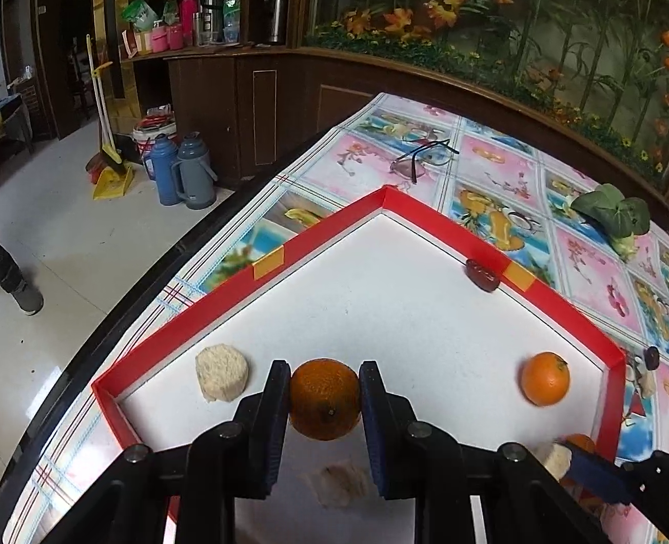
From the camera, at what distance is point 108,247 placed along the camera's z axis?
3.982 ft

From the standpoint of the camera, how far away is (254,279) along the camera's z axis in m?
0.18

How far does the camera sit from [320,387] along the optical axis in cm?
11.2

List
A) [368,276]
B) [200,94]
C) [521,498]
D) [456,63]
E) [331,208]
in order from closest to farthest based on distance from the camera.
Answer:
[521,498], [368,276], [331,208], [456,63], [200,94]

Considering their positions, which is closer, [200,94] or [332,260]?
[332,260]

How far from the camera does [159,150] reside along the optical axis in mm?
1217

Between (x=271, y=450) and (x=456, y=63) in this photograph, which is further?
(x=456, y=63)

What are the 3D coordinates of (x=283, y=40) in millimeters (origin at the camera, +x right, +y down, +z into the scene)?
(-213, -1033, 1121)

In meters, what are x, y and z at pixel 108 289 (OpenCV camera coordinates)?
(-0.925, 0.061, 1.059)

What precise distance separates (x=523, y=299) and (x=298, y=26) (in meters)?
1.32

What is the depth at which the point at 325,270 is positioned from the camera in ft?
0.72

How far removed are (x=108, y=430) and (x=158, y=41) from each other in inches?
67.49

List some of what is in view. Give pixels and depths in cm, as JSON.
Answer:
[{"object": "dark red date", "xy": [480, 275], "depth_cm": 22.5}]

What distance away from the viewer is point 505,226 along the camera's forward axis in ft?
0.99

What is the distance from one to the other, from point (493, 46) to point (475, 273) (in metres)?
1.18

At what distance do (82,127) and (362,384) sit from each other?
3754mm

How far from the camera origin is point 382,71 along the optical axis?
3.356 feet

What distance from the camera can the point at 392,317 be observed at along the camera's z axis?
0.20 m
